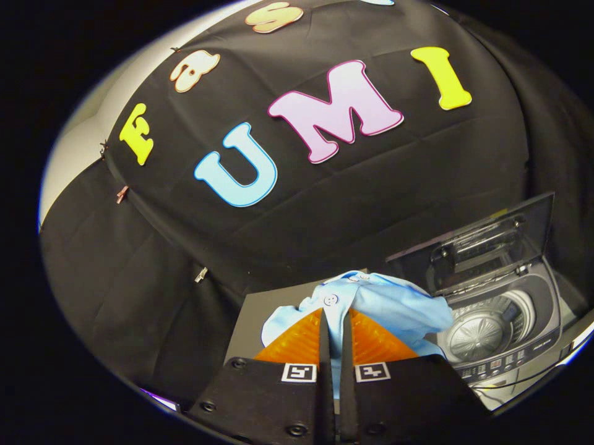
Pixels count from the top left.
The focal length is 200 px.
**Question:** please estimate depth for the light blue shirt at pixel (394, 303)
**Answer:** Around 124 millimetres.

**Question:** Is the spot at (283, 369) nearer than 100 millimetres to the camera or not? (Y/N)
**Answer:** Y.

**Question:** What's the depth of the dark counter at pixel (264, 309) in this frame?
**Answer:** Around 427 millimetres.

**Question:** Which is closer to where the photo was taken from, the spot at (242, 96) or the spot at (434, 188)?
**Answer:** The spot at (242, 96).

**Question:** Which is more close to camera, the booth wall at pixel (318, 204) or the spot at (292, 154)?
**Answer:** The spot at (292, 154).

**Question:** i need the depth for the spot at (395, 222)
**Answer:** Around 780 millimetres.

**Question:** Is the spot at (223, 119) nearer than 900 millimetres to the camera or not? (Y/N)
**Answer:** Y.

